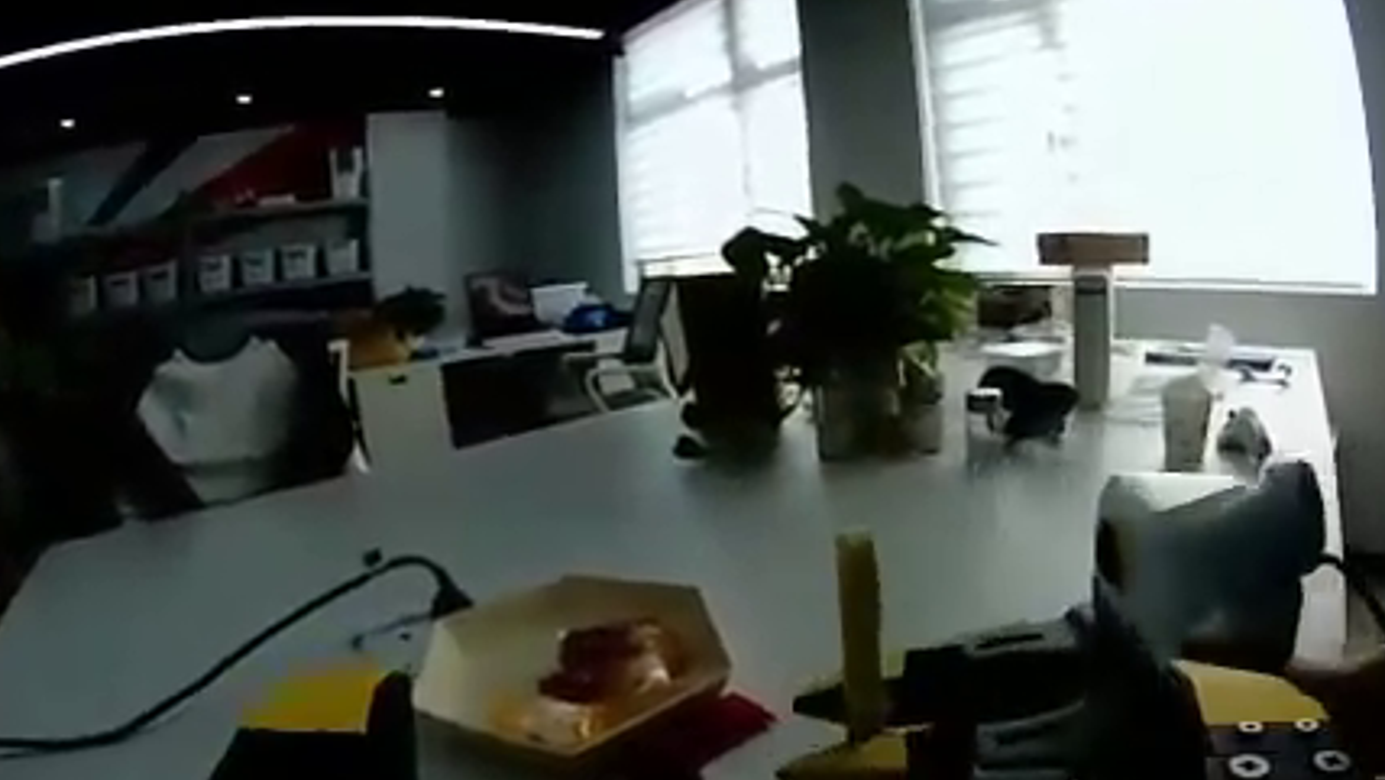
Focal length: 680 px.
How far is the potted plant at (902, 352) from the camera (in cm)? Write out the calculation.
Actual size ≈ 34.3 cm
Endpoints: (834, 214), (940, 429)
Size in the image = √((940 − 834)² + (429 − 214)²) = 240 px
Depth = focal length × actual size / size in the image = 680 × 34.3 / 240 = 97.2 cm
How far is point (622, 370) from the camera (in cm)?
276.5
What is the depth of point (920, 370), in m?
0.92
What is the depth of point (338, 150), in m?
3.86
